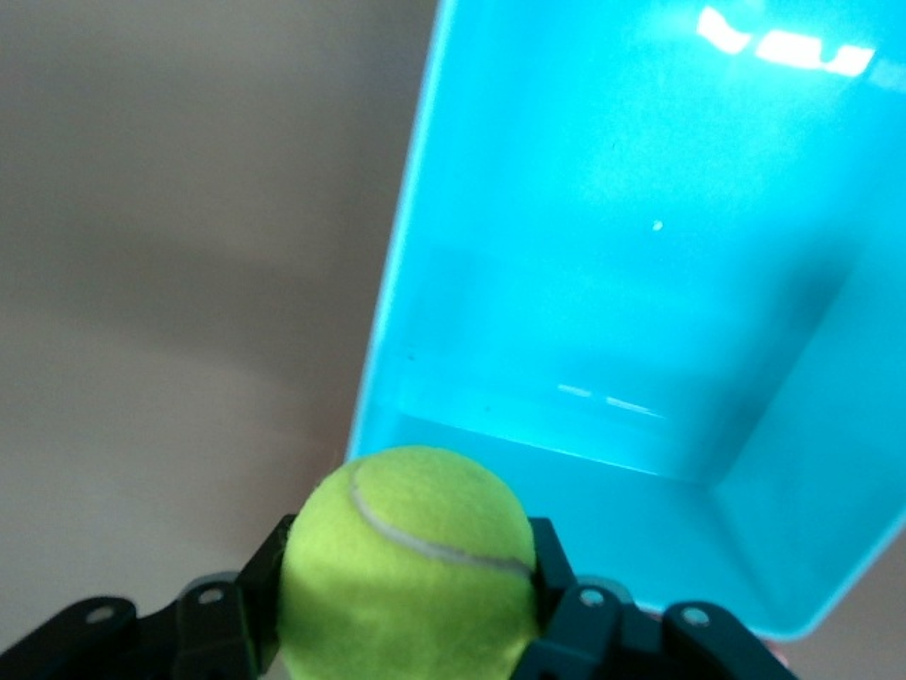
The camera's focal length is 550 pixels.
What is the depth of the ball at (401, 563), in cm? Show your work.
True size: about 6.1 cm
Endpoints: (283, 563), (534, 563)
Size in pixels = 534 - 283 = 251 px
Depth = focal length * true size / size in pixels = 550 * 6.1 / 251 = 13.4 cm
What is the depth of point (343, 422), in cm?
34.7
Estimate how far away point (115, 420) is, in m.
0.36
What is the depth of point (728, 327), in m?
0.30
